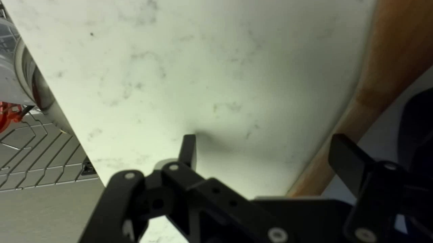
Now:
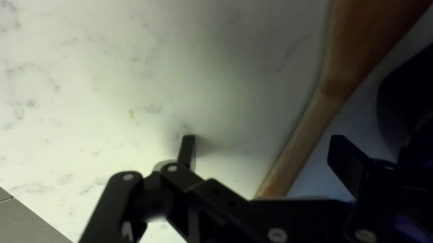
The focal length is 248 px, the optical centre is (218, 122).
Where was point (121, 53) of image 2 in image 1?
[223, 53]
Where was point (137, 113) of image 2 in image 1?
[220, 108]
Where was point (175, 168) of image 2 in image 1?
on the gripper
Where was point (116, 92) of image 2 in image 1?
[209, 86]
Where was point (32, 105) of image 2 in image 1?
[139, 87]
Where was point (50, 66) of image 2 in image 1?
[165, 56]
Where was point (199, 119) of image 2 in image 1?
[270, 122]
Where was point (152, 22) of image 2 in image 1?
[256, 30]
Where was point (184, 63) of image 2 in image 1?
[272, 69]
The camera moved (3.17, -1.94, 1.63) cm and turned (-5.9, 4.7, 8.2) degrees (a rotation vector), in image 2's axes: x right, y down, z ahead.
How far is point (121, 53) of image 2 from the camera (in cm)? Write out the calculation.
In image 1: (223, 53)
Lens distortion: small
With the camera's turn undone = (223, 53) rotated by (5.9, -4.7, -8.2) degrees = (190, 26)
Disparity in x = 190 - 121 = 69 px
Pixels from centre = 190 - 218 = -28 px
Depth = (focal length × move right - pixels from centre × move ahead) / disparity = (248 × 3.17 - (-28) × 1.63) / 69 = (786.16 - (-45.64)) / 69 = 831.8 / 69 = 12.1 cm
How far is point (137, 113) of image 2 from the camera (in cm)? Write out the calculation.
In image 1: (220, 108)
Lens distortion: small
With the camera's turn undone = (220, 108) rotated by (5.9, -4.7, -8.2) degrees = (196, 83)
Disparity in x = 196 - 137 = 59 px
Pixels from centre = 196 - 218 = -22 px
Depth = (focal length × move right - pixels from centre × move ahead) / disparity = (248 × 3.17 - (-22) × 1.63) / 59 = (786.16 - (-35.86)) / 59 = 822.02 / 59 = 13.9 cm
